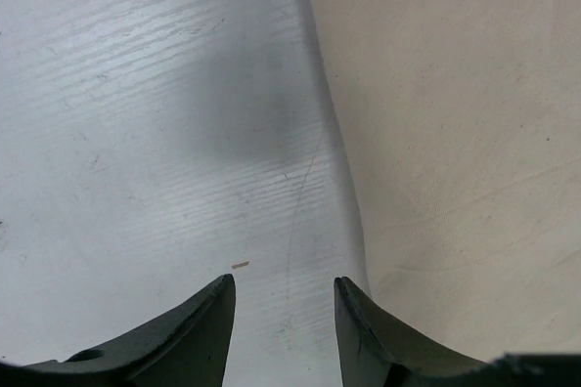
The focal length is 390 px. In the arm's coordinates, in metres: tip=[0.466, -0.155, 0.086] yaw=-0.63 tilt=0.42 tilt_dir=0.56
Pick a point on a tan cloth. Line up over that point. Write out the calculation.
Tan cloth: pixel (474, 103)
Going straight down, the gripper lands at: (270, 211)
Gap right in the picture ≈ 0.105 m
Gap up in the picture ≈ 0.055 m
Picture right, in the arm's axes = (cos(yaw), sin(yaw)) = (cos(-0.63), sin(-0.63)) = (0.808, -0.589)
Picture up, in the arm's axes = (-sin(yaw), cos(yaw)) = (0.589, 0.808)
Move = gap right × picture right + gap up × picture up = 0.105 × (0.808, -0.589) + 0.055 × (0.589, 0.808) = (0.117, -0.017) m
Goal = tip + move = (0.466, -0.155) + (0.117, -0.017) = (0.583, -0.172) m
Distance to move = √(0.117² + (-0.017)²) = 0.118 m
Lined up before the move (within 0.02 m)? 0.118 ≥ 0.02, so no
